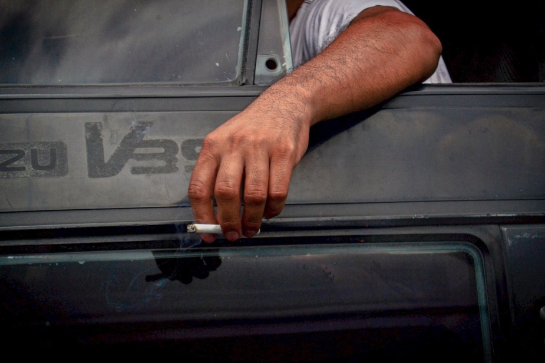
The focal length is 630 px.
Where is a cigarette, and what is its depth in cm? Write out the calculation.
Location: (206, 228)
Edge pixels: (187, 228), (260, 231)
Span in the image = sqrt((260 - 187)^2 + (231 - 228)^2) = 73 px
True span ≈ 7.6 cm
Depth = focal length * true span / span in the image = 630 * 7.6 / 73 = 65.6 cm
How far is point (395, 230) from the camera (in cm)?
71.9
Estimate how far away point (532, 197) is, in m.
0.741
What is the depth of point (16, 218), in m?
0.686
